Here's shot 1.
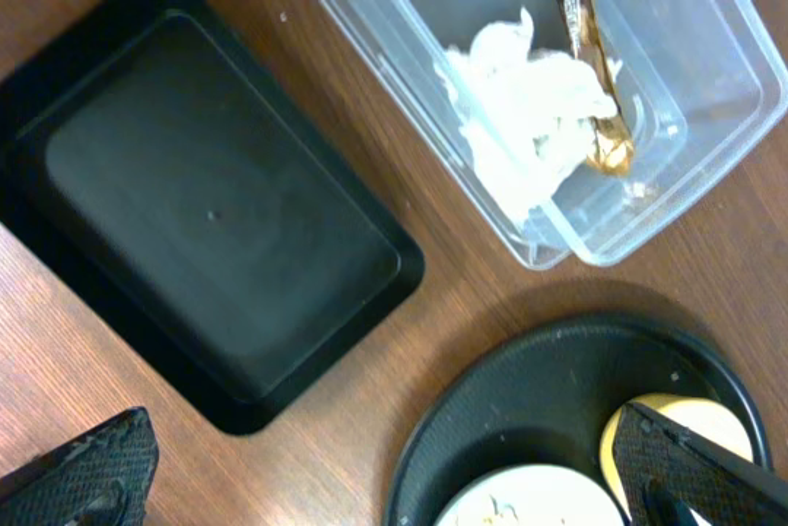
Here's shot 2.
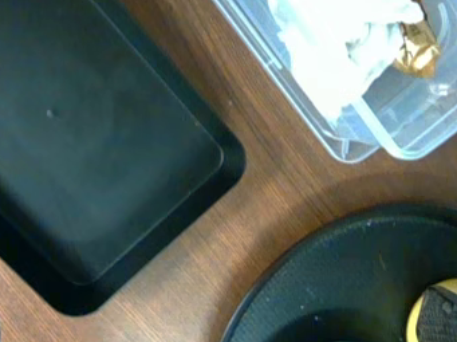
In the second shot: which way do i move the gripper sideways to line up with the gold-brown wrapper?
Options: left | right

right

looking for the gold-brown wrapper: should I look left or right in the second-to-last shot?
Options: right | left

right

